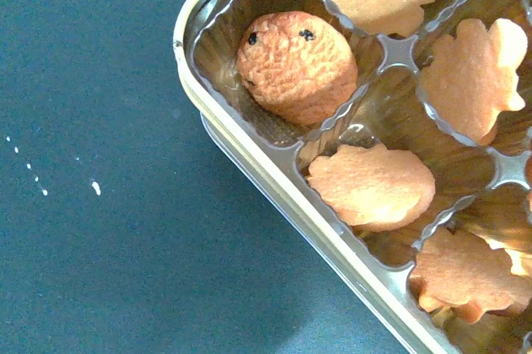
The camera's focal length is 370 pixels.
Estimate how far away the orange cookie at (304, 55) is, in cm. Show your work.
Physical size: about 3.3 cm
Endpoints: (262, 106), (329, 25)
Apparent size = sqrt((329 - 262)^2 + (106 - 25)^2) = 105 px
Depth = focal length * physical size / apparent size = 370 * 3.3 / 105 = 11.6 cm
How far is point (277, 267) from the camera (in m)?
0.145
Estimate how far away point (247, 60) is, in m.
0.119
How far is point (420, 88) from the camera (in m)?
0.100
